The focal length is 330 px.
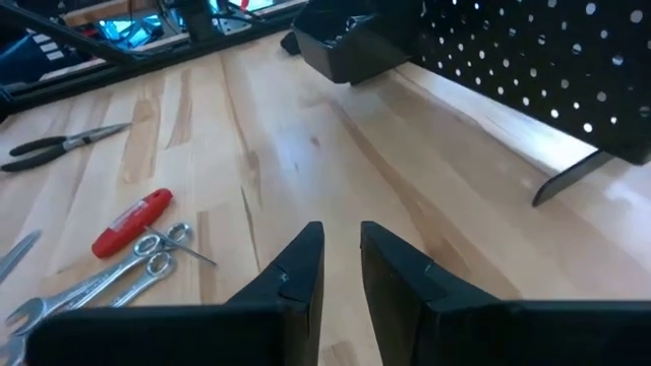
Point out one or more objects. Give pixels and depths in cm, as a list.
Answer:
- desk [304,153]: 33.3 cm

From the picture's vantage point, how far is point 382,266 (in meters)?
0.080

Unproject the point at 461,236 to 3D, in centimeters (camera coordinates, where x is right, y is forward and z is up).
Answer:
(9.5, 23.0, -3.8)

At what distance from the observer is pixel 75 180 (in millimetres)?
372

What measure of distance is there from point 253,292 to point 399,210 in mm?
208

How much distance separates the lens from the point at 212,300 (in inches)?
8.98

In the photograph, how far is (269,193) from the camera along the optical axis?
0.977 ft

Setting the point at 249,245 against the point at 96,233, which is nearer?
the point at 249,245

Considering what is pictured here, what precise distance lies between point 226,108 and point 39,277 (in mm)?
262

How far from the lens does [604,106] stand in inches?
8.74

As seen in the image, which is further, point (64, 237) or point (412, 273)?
point (64, 237)

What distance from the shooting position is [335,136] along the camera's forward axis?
1.131 ft

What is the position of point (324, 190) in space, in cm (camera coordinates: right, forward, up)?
(0.0, 28.8, -0.8)

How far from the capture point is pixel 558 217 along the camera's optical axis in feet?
0.746

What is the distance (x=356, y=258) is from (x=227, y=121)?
0.260m

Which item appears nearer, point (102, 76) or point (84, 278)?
point (84, 278)

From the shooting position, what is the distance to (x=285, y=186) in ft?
0.987
